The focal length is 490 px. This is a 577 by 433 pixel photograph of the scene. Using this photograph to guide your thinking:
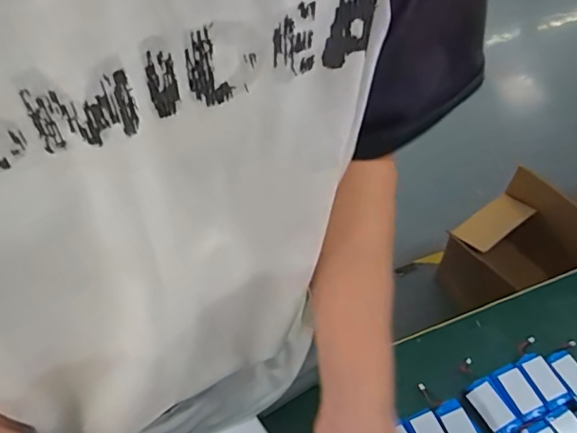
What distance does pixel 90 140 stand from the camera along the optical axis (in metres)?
0.195

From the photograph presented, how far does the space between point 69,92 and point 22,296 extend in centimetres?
11.5

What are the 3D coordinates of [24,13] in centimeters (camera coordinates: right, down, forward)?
(-8.4, -6.5, 16.5)

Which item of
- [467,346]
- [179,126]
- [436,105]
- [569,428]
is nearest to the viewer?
[179,126]

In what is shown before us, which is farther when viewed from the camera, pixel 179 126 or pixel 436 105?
pixel 436 105

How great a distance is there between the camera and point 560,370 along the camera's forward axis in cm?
58.3

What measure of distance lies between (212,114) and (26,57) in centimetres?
7.7

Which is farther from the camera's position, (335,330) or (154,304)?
(335,330)

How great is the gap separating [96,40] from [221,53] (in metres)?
0.052

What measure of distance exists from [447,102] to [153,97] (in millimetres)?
254

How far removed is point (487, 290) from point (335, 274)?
2.692 ft

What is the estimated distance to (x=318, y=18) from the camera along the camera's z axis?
0.755ft

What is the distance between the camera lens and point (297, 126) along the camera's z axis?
27.0 centimetres

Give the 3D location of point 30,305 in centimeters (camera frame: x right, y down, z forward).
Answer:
(-12.8, 4.5, 25.0)

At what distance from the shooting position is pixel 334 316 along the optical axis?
346 millimetres

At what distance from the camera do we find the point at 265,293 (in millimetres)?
357

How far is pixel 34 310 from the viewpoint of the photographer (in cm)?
25.4

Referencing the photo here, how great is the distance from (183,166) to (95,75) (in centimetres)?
6.7

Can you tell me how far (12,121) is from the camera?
7.35 inches

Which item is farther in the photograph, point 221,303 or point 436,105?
point 436,105

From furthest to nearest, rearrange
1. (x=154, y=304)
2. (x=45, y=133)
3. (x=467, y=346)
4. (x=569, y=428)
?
(x=467, y=346) > (x=569, y=428) > (x=154, y=304) > (x=45, y=133)

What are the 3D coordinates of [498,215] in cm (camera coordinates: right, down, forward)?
(56.0, -0.3, 128.8)

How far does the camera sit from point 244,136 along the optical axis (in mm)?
253
